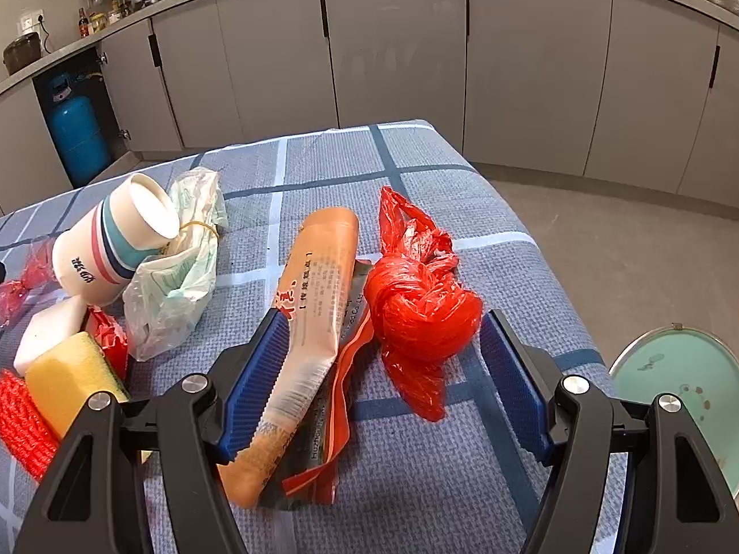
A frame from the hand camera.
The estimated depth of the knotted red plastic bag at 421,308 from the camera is fourteen centimetres.
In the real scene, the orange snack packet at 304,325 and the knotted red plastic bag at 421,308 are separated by six centimetres, point to point.
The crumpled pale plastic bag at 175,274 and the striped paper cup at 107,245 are five centimetres apart.
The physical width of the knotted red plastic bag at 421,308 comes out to four centimetres.
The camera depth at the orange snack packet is sixteen centimetres.
